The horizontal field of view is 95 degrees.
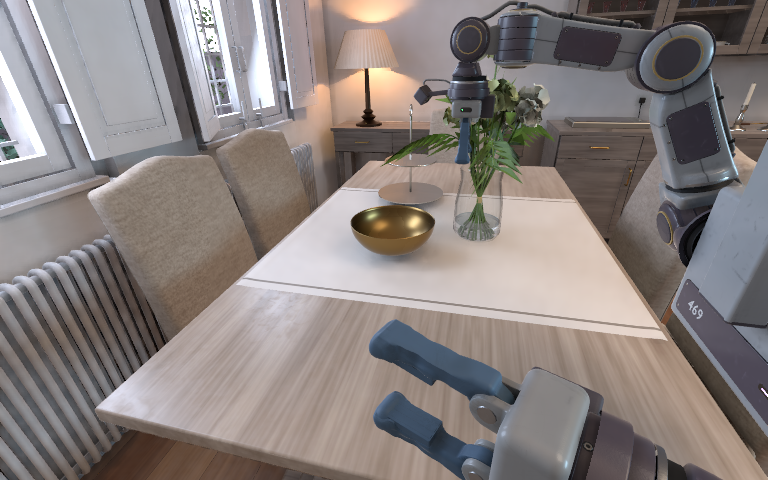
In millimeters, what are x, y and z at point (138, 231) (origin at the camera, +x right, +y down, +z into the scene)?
(-742, -26, 1063)

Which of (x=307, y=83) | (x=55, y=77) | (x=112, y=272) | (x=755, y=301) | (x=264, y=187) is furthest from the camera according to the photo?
(x=307, y=83)

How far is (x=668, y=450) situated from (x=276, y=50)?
2.641m

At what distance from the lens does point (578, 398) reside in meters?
0.153

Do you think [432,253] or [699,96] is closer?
[699,96]

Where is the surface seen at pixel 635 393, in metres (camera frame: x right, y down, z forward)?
(0.466, 0.285, 0.653)

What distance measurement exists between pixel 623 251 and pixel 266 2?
2423mm

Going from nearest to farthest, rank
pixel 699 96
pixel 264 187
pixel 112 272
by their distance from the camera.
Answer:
1. pixel 699 96
2. pixel 112 272
3. pixel 264 187

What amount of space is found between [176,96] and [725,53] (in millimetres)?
3113

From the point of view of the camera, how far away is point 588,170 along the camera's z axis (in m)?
2.456

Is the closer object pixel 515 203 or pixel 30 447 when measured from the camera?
pixel 30 447

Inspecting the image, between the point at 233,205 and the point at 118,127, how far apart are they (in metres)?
0.459

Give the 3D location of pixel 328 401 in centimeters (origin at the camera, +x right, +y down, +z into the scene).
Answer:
(-10.3, 30.0, 65.5)

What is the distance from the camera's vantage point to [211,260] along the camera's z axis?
1.305m

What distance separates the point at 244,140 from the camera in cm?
158.2

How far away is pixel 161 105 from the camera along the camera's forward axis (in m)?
1.383

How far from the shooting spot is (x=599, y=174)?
2451mm

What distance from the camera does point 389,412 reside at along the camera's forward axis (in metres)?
0.217

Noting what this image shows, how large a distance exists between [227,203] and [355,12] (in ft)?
7.335

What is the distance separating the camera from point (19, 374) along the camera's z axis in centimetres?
99.7

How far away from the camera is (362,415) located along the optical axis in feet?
2.056

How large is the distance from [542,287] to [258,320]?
752 millimetres

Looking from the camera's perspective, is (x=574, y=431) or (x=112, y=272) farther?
(x=112, y=272)
